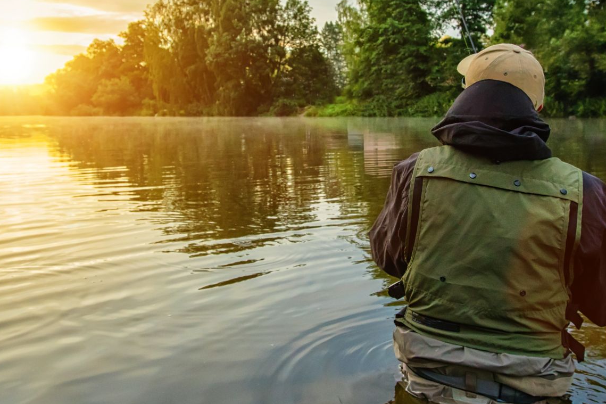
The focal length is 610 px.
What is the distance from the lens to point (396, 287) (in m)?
3.23

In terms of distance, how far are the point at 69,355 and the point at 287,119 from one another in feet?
193

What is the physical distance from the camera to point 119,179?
1301 cm

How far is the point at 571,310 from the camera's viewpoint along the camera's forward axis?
2.99 m

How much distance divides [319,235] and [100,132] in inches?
1237

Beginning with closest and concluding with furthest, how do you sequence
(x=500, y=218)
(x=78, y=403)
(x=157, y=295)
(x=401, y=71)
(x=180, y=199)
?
(x=500, y=218) < (x=78, y=403) < (x=157, y=295) < (x=180, y=199) < (x=401, y=71)

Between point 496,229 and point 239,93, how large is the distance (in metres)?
76.1

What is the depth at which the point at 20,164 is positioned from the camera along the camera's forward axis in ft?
53.2

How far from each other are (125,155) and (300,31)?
6058 cm

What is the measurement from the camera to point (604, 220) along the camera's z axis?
2.67 meters

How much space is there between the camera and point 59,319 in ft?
15.4

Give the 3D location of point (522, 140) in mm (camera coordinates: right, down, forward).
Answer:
(926, -265, 2554)

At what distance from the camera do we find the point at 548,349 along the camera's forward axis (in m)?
2.83

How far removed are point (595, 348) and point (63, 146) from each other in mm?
22855

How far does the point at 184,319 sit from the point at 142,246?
2.50 meters

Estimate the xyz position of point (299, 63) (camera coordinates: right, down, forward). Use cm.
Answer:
(-46, -1754, 7562)

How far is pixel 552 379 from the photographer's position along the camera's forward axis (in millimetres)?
2836

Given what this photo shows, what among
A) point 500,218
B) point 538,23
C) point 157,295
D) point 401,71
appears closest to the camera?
point 500,218

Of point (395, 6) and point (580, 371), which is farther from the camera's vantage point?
point (395, 6)

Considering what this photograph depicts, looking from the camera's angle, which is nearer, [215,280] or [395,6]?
[215,280]

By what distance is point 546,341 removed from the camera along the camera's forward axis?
2.82 metres

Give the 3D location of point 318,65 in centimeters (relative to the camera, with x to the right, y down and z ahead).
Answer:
(202, -1730, 7576)

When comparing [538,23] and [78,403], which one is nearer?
[78,403]
